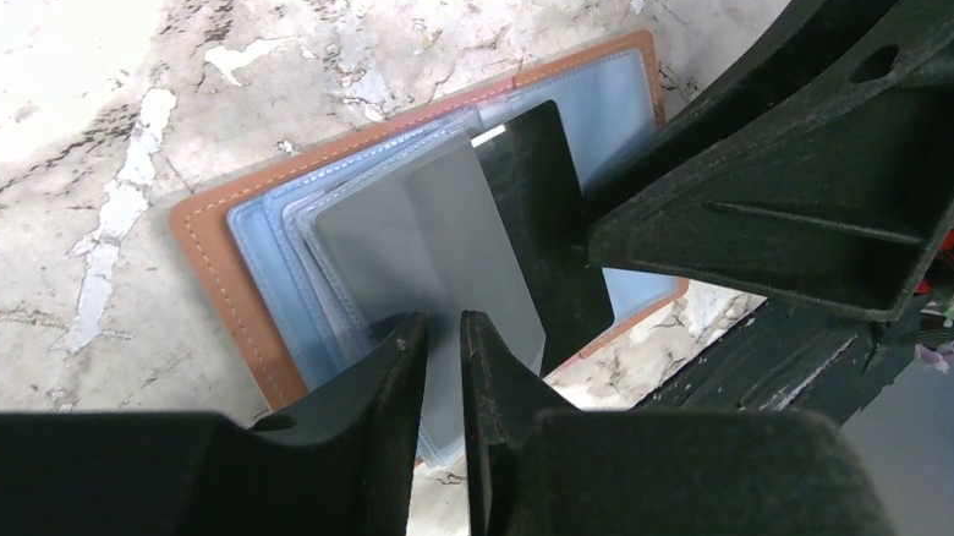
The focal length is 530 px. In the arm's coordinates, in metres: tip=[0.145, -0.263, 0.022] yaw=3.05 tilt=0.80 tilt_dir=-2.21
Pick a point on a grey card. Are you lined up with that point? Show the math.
Grey card: pixel (415, 240)
Going straight down, the gripper lands at: (432, 315)
Offset right in the picture: about -0.005 m
Offset up in the picture: about 0.023 m
Picture right, in the arm's axes = (cos(yaw), sin(yaw)) = (cos(3.05), sin(3.05)) = (-0.996, 0.091)
Picture up, in the arm's axes = (-sin(yaw), cos(yaw)) = (-0.091, -0.996)
Move = offset right * picture right + offset up * picture up = -0.005 * (-0.996, 0.091) + 0.023 * (-0.091, -0.996) = (0.003, -0.023) m
Target = tip + move = (0.145, -0.263) + (0.003, -0.023) = (0.148, -0.286) m
Distance to move = sqrt(0.003^2 + (-0.023)^2) = 0.023 m
Lined up (within 0.02 m)? 0.023 >= 0.02, so no
